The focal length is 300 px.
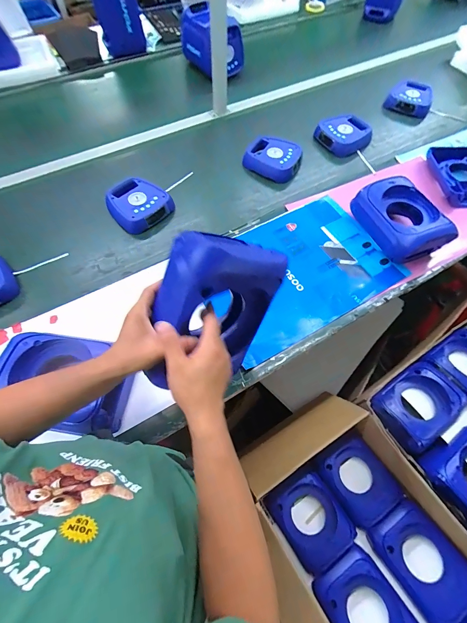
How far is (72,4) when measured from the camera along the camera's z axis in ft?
4.604

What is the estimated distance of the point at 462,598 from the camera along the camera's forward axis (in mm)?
701

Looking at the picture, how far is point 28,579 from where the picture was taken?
0.570ft

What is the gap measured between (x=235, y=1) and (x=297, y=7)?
1.557 feet

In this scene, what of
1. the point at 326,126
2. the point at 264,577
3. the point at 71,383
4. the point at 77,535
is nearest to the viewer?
the point at 77,535

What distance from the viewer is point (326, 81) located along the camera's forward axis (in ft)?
3.625

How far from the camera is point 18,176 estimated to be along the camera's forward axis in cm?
83.5

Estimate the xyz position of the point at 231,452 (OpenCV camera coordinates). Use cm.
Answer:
(-0.3, 15.2, 32.3)

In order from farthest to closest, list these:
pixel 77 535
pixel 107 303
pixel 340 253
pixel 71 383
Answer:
pixel 340 253
pixel 107 303
pixel 71 383
pixel 77 535

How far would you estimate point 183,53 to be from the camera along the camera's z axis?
3.816 feet

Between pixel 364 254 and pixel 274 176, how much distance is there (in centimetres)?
36.3

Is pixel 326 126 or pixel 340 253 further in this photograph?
pixel 326 126

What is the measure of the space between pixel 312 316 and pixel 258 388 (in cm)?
46.5

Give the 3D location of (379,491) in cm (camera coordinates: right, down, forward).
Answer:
(41.2, 50.8, 84.7)

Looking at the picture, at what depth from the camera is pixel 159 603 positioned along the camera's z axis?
21.9 cm

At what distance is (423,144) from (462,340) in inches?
25.51

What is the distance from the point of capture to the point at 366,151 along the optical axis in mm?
974

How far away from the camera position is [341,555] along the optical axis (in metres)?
0.758

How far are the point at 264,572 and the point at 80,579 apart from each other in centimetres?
17.8

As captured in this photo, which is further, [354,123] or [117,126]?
[117,126]

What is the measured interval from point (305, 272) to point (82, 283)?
21.90 inches

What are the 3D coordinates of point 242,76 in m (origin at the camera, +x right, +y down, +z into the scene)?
(0.032, -0.878, 1.122)
